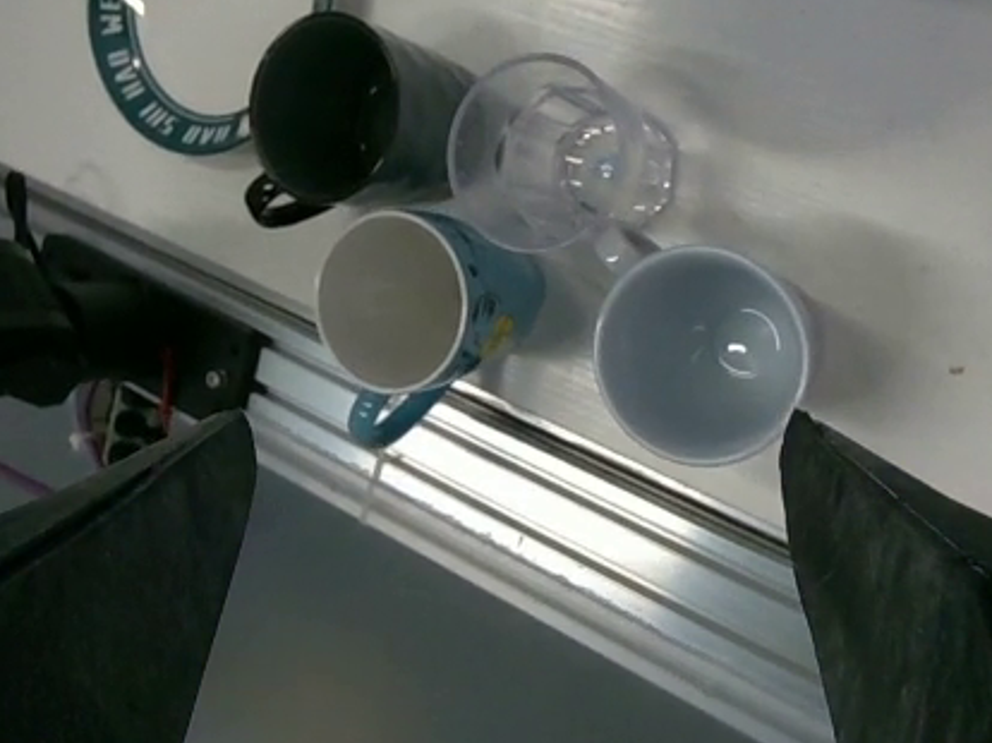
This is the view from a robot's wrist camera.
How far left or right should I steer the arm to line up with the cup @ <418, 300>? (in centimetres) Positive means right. -5.8
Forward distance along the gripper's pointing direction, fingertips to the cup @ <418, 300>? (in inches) 8.4
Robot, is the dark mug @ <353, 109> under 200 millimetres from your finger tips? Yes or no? No.
